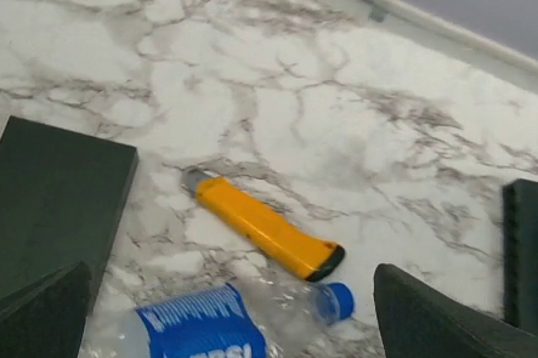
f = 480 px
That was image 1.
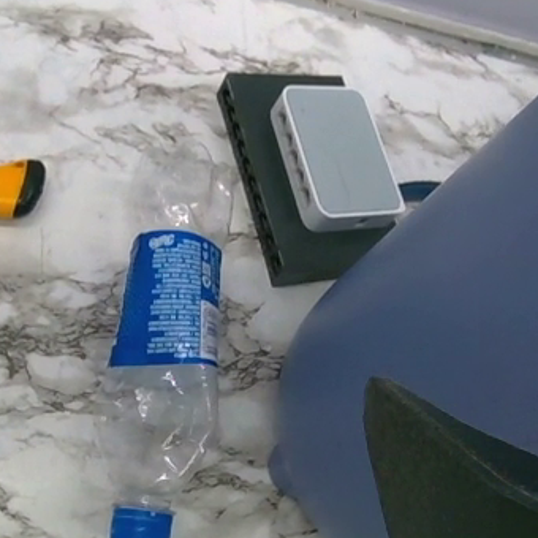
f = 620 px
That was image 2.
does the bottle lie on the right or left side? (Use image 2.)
left
